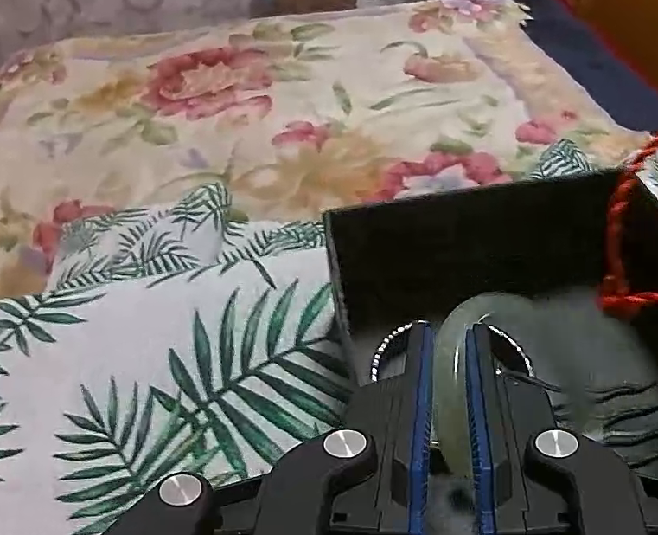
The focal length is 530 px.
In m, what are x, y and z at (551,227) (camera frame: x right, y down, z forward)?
(0.089, -0.015, 0.201)

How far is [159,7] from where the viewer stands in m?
1.740

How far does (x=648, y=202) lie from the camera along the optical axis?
180mm

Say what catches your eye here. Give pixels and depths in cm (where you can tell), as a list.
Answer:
- pale green bangle (456, 398)
- palm-print pillow (105, 398): 20.6 cm

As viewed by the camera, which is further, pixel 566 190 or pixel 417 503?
pixel 566 190

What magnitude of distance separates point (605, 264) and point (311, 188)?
53.8 centimetres

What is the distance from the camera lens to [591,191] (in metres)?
0.193

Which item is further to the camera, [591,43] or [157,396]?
[591,43]

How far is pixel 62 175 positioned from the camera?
795 mm

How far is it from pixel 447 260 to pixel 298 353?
7.1cm

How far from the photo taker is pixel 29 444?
0.630 feet

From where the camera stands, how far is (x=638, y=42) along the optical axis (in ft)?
4.694

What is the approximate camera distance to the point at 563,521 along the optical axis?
2.56 inches

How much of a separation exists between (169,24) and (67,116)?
3.503ft

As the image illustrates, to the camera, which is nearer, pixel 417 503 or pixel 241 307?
pixel 417 503

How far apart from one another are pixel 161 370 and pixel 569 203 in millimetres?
181

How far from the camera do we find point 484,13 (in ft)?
3.813

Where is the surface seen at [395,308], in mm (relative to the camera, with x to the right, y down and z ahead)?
(26, 17, 213)
